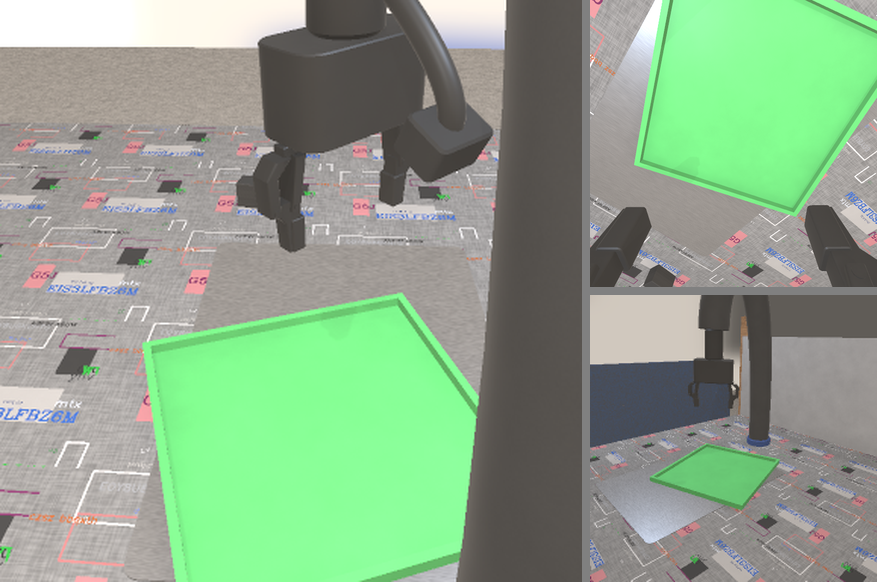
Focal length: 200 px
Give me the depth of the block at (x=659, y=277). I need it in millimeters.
Approx. 416 millimetres
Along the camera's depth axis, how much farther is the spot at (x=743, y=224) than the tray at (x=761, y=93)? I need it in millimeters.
Approx. 106 millimetres
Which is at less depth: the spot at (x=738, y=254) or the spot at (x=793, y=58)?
The spot at (x=793, y=58)
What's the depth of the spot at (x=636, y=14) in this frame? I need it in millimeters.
Approx. 237 millimetres
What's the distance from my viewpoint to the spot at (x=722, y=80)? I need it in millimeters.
Approx. 257 millimetres
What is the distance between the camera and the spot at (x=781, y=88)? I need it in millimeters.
Approx. 258 millimetres
